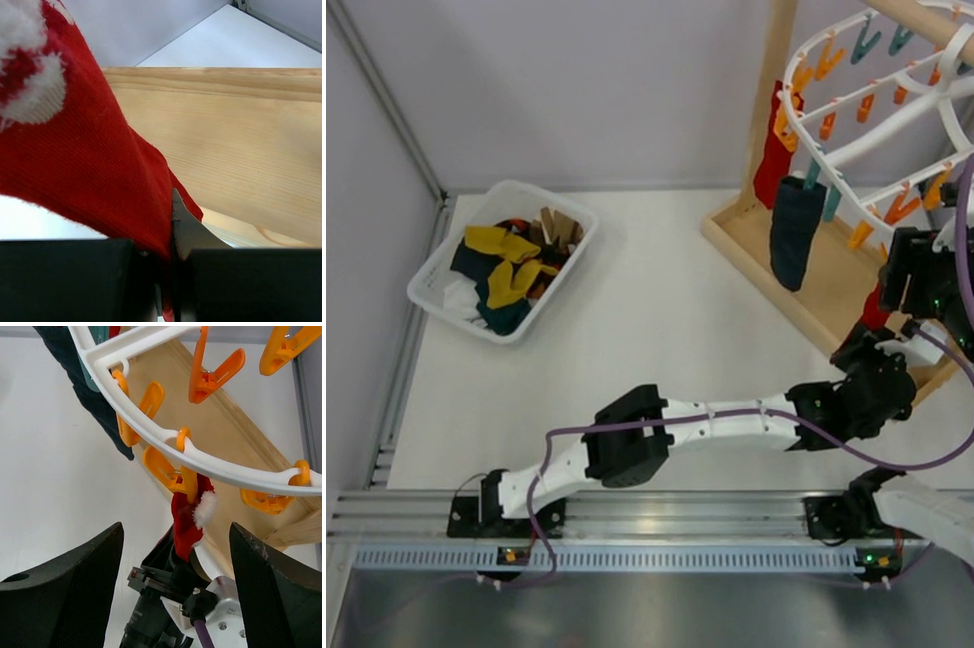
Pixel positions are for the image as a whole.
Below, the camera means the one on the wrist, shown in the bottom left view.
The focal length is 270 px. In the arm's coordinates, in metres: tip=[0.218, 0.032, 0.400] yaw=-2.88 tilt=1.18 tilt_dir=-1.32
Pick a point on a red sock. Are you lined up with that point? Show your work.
Red sock: pixel (188, 521)
Spot straight below the gripper: (172, 547)
Error right in the image ≈ 0.010 m
Error up in the image ≈ 0.010 m
Image right, in the arm's axes = (cos(yaw), sin(yaw)) = (cos(-2.88), sin(-2.88)) = (-0.966, -0.259)
Image up, in the arm's axes = (-sin(yaw), cos(yaw)) = (0.259, -0.966)
Move = error right * image right + error up * image up = 0.010 * (-0.966, -0.259) + 0.010 * (0.259, -0.966) = (-0.007, -0.012) m
Goal = tip + move = (0.218, 0.032) + (-0.007, -0.012) = (0.211, 0.020) m
Length of the move = sqrt((-0.007)^2 + (-0.012)^2) = 0.014 m
Lined up (within 0.02 m)? 0.014 < 0.02, so yes
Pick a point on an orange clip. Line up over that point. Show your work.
Orange clip: pixel (188, 484)
Spot straight below the gripper: (172, 547)
Error right in the image ≈ 0.008 m
Error up in the image ≈ 0.028 m
Image right, in the arm's axes = (cos(yaw), sin(yaw)) = (cos(-2.88), sin(-2.88)) = (-0.966, -0.259)
Image up, in the arm's axes = (-sin(yaw), cos(yaw)) = (0.259, -0.966)
Move = error right * image right + error up * image up = 0.008 * (-0.966, -0.259) + 0.028 * (0.259, -0.966) = (0.000, -0.029) m
Goal = tip + move = (0.218, 0.032) + (0.000, -0.029) = (0.218, 0.003) m
Length of the move = sqrt(0.000^2 + (-0.029)^2) = 0.029 m
Lined up already (within 0.02 m)? 0.029 >= 0.02, so no
